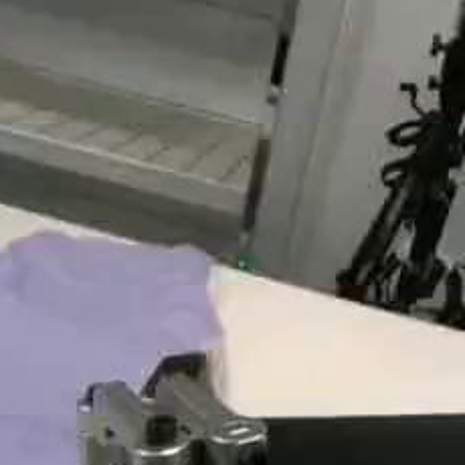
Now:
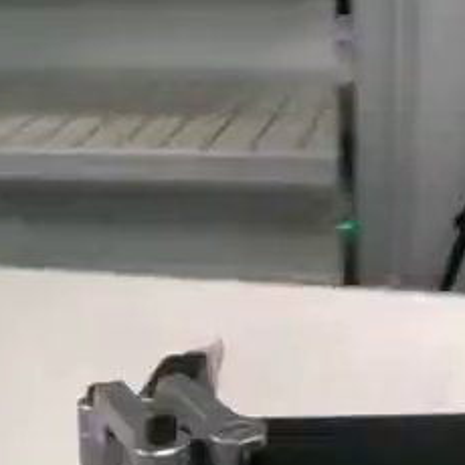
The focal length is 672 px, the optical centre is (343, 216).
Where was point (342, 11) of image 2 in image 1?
[275, 80]
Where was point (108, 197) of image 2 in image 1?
[41, 185]
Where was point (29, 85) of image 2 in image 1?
[0, 73]
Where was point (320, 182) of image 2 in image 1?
[231, 211]
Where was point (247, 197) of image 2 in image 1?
[166, 214]
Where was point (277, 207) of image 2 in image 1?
[190, 229]
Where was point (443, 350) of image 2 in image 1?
[277, 312]
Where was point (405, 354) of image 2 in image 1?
[252, 308]
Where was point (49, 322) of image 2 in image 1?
[20, 241]
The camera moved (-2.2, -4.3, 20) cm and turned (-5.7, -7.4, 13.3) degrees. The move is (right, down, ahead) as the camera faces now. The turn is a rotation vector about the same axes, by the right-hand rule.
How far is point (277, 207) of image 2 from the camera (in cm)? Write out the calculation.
Match in image 1: (190, 229)
Lens distortion: small
Corrected for the turn = (190, 229) rotated by (5.7, 7.4, -13.3) degrees = (278, 187)
Parallax in y = 187 - 207 = -20 px
Pixels from centre = 187 - 216 = -29 px
Depth = (focal length * move down - pixels from centre * move ahead) / parallax = (672 * (-4.3) - (-29) * 20) / (-20) = (-2889.6 - (-580)) / (-20) = -2309.6 / (-20) = 115.5 cm
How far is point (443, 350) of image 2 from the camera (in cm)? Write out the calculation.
Match in image 1: (277, 312)
Lens distortion: small
Corrected for the turn = (277, 312) rotated by (5.7, 7.4, -13.3) degrees = (379, 247)
Parallax in y = 247 - 350 = -103 px
Pixels from centre = 247 - 216 = 31 px
Depth = (focal length * move down - pixels from centre * move ahead) / parallax = (672 * (-4.3) - 31 * 20) / (-103) = (-2889.6 - 620) / (-103) = -3509.6 / (-103) = 34.1 cm
